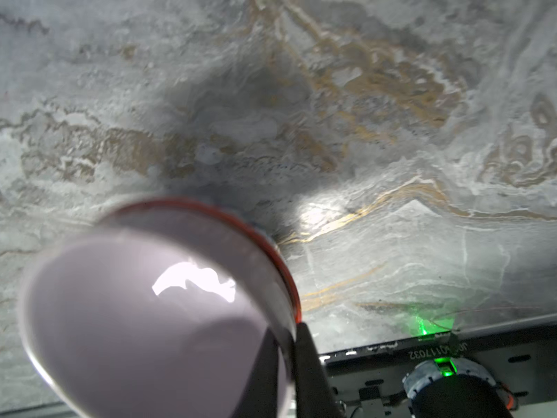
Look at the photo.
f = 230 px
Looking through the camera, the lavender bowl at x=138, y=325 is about 13.3 cm away.
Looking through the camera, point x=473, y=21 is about 11.1 cm away.
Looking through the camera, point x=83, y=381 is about 11.9 cm away.
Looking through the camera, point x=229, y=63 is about 12.8 cm away.
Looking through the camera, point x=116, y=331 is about 12.8 cm away.
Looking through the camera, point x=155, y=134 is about 14.7 cm away.
